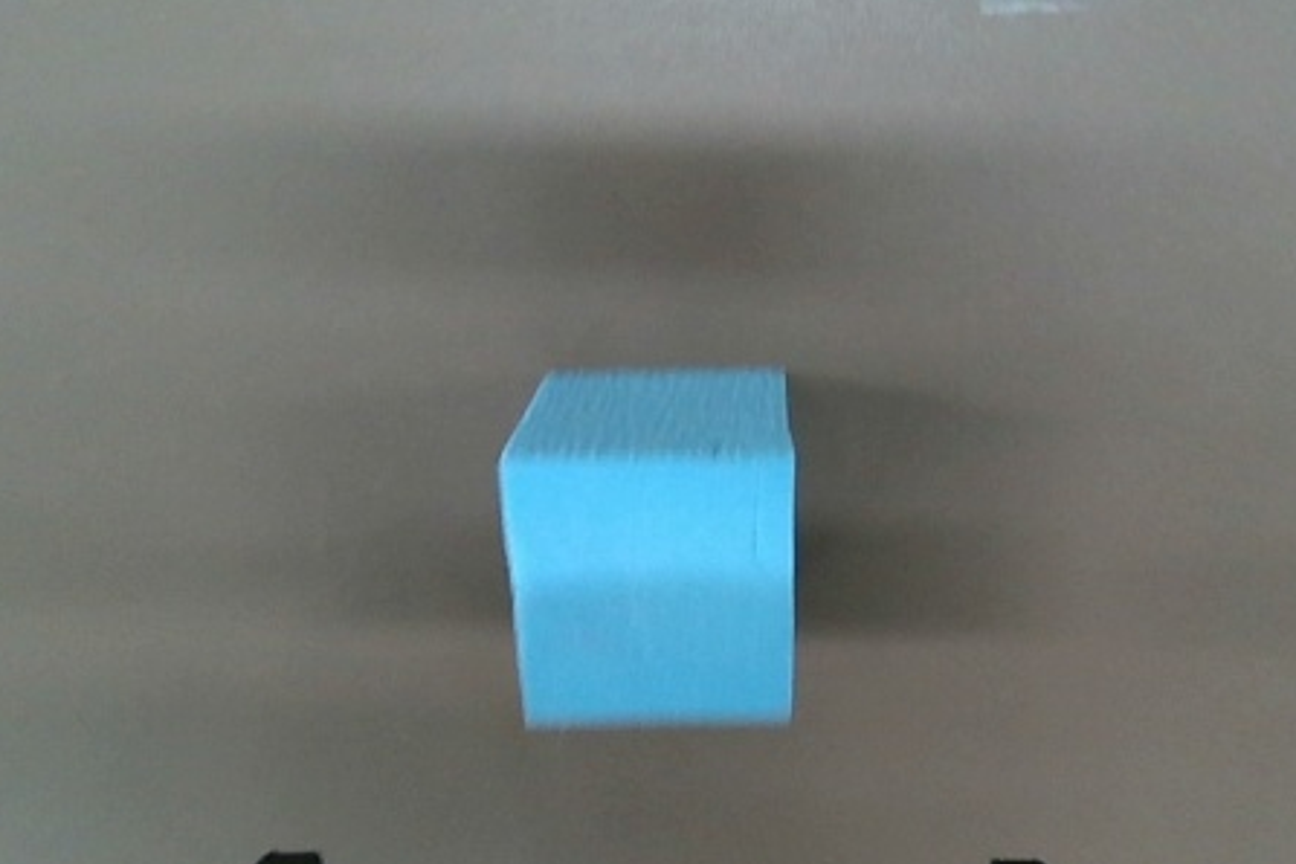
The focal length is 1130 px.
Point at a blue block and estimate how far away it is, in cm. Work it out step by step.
Position in the image: (648, 479)
Edges: (509, 549), (794, 544)
Span in pixels = sqrt((794 - 509)^2 + (549 - 544)^2) = 285 px
True span: about 5.6 cm
Distance from the camera = focal length * true span / span in pixels = 1130 * 5.6 / 285 = 22.2 cm
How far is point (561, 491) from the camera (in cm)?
21.9
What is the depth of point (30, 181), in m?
0.27
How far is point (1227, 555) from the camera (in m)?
0.30
